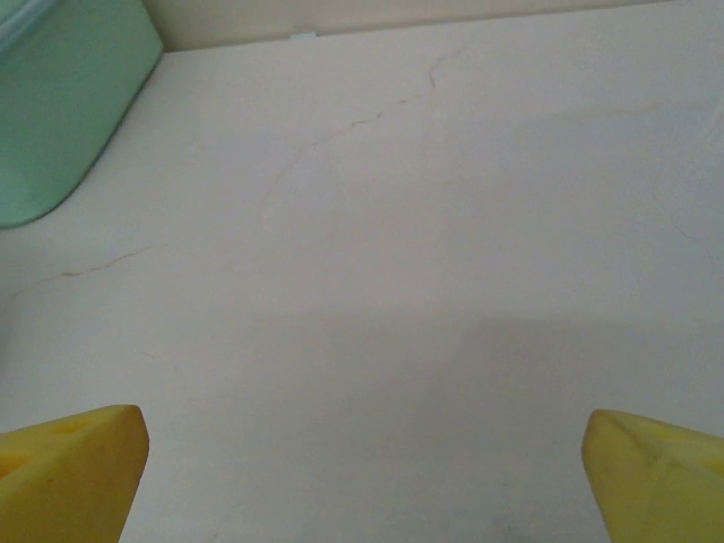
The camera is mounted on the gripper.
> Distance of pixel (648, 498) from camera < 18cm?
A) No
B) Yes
B) Yes
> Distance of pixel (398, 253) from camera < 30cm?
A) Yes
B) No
A) Yes
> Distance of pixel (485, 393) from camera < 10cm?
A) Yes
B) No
B) No
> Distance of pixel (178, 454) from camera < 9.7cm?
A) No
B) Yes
A) No
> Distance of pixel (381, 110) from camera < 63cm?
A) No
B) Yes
B) Yes
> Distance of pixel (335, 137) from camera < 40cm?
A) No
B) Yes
B) Yes
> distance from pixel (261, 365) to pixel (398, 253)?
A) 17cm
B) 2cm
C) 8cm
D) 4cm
C) 8cm
